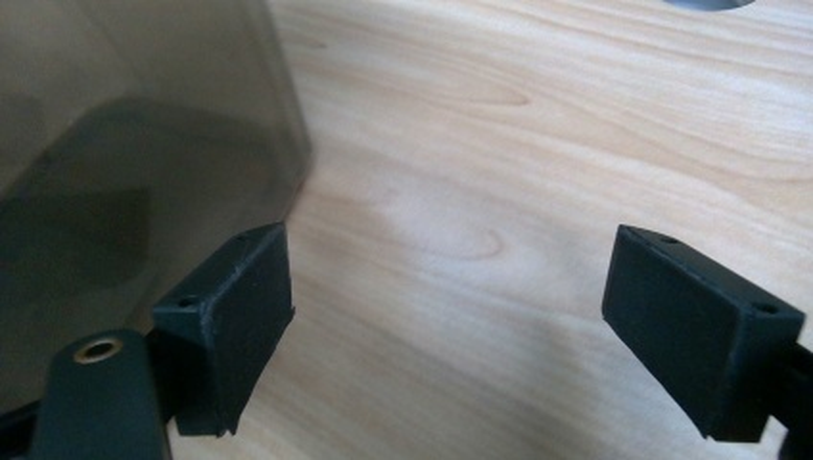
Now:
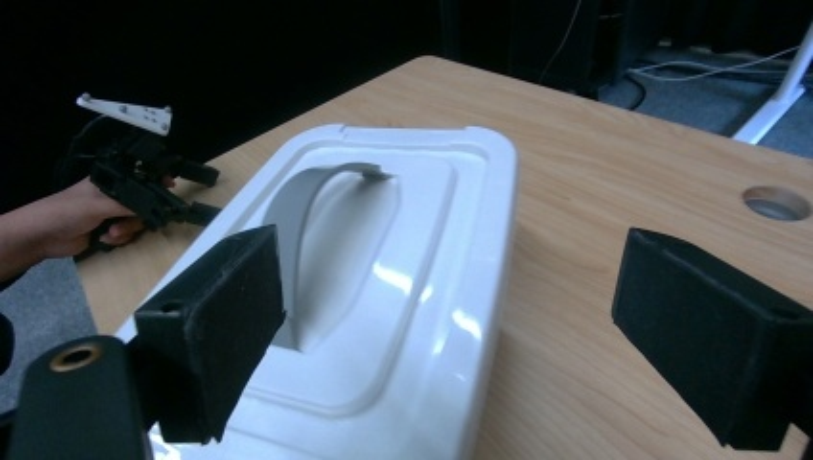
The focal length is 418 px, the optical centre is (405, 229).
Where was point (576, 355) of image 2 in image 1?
out of view
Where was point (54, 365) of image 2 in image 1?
on the gripper
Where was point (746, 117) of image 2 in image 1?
out of view
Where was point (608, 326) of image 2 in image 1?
[388, 357]
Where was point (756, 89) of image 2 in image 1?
out of view
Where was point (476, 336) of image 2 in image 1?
out of view
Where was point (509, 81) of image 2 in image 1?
out of view
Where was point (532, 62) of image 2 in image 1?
out of view
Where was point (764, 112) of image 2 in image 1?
out of view
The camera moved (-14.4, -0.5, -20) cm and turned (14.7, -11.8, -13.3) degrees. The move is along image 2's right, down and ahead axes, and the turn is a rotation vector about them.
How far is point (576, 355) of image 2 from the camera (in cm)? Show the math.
In image 1: out of view, so can't triangulate
Depth ≈ 29.4 cm
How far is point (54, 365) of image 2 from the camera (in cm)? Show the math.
In image 1: it moves with the camera, so can't triangulate
Depth ≈ 5.7 cm
